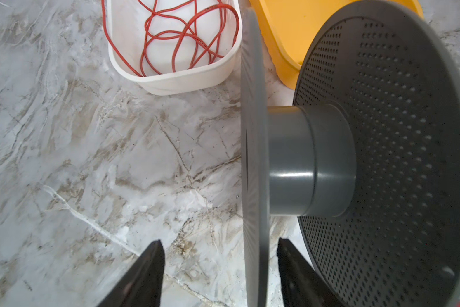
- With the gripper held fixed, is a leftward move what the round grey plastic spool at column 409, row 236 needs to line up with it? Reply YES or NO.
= YES
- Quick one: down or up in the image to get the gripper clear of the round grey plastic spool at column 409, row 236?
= down
